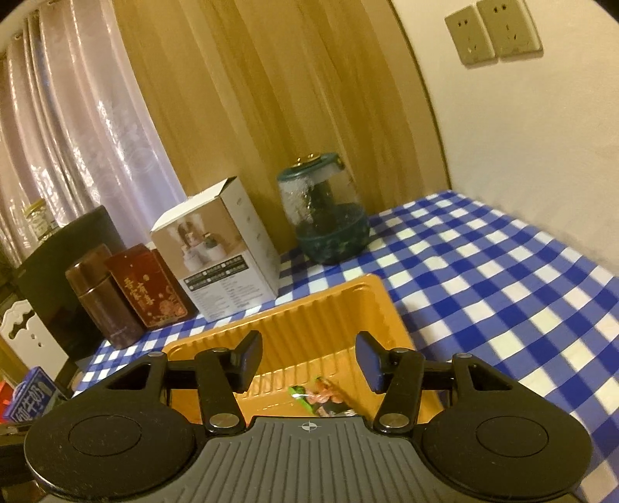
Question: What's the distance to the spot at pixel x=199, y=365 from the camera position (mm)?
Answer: 83 mm.

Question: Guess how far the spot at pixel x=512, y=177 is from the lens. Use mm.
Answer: 356 mm.

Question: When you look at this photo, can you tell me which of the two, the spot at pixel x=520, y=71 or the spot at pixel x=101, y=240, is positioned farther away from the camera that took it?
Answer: The spot at pixel x=101, y=240.

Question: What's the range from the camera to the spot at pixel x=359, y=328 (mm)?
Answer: 299 mm.

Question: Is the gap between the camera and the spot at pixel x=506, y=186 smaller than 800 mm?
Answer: Yes.

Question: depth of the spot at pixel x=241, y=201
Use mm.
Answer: 456 mm.

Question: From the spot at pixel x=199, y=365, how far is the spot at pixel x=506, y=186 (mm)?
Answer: 494 mm.

